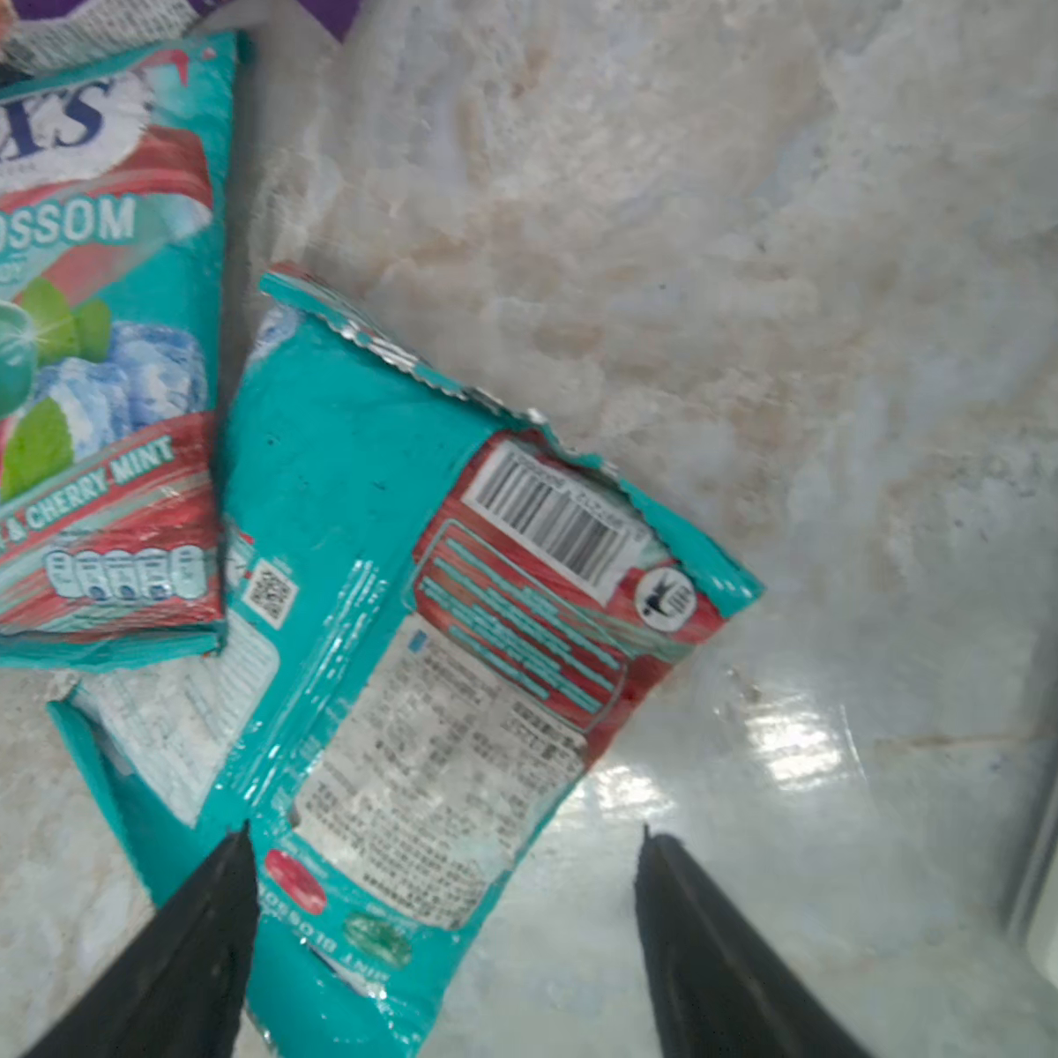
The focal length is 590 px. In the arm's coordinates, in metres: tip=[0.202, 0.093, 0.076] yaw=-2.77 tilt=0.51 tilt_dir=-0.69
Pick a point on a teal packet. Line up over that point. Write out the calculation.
Teal packet: pixel (43, 207)
Going straight down, the gripper lands at: (484, 774)
Gap right in the image ≈ -0.111 m
Gap up in the image ≈ 0.125 m
Image right, in the arm's axes = (cos(yaw), sin(yaw)) = (cos(-2.77), sin(-2.77)) = (-0.932, -0.363)
Image up, in the arm's axes = (-sin(yaw), cos(yaw)) = (0.363, -0.932)
Move = gap right × image right + gap up × image up = -0.111 × (-0.932, -0.363) + 0.125 × (0.363, -0.932) = (0.149, -0.076) m
Target = tip + move = (0.202, 0.093) + (0.149, -0.076) = (0.351, 0.017) m
Length of the move = √(0.149² + (-0.076)²) = 0.167 m
Already lined up (within 0.02 m)? 0.167 ≥ 0.02, so no
